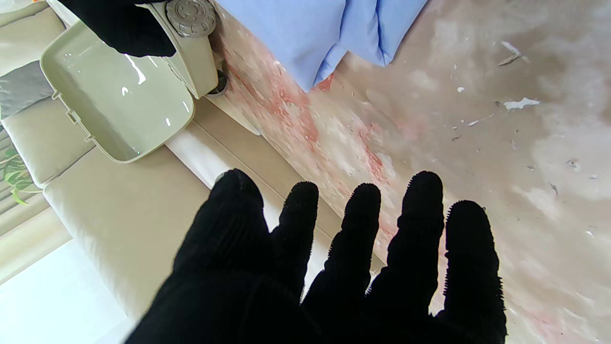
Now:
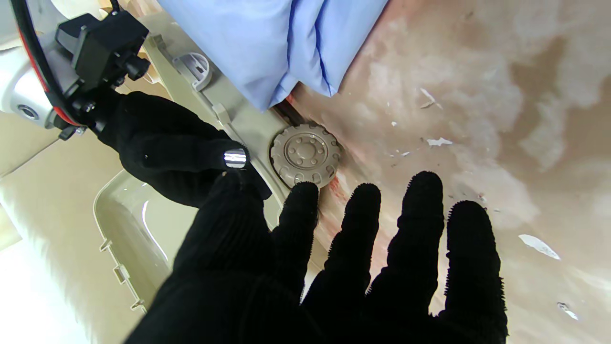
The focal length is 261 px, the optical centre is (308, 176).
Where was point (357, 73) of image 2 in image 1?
[416, 36]
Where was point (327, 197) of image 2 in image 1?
hidden
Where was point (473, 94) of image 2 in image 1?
[575, 38]
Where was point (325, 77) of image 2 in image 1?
[380, 44]
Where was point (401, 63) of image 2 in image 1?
[477, 14]
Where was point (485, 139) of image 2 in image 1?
[587, 92]
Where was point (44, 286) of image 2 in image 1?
[88, 285]
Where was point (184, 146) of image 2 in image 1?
moved
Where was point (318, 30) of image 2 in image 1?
out of view
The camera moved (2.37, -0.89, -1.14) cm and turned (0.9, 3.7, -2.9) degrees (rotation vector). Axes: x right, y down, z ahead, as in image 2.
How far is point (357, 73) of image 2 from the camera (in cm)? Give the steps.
In image 1: (416, 36)
Lens distortion: small
Corrected for the turn = (416, 36) rotated by (-0.9, -3.7, 2.9) degrees = (403, 50)
Shift in x = 403 − 357 = 46 px
Pixels from centre = 403 − 308 = 95 px
Depth = (focal length × move right − pixels from centre × move ahead) ÷ shift = (261 × 2.37 − 95 × (-1.14)) ÷ 46 = (618.57 − (-108.3)) ÷ 46 = 726.87 ÷ 46 = 15.8 cm
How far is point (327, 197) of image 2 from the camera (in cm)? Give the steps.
In image 1: hidden, so can't triangulate
Estimated depth ≈ 30.7 cm
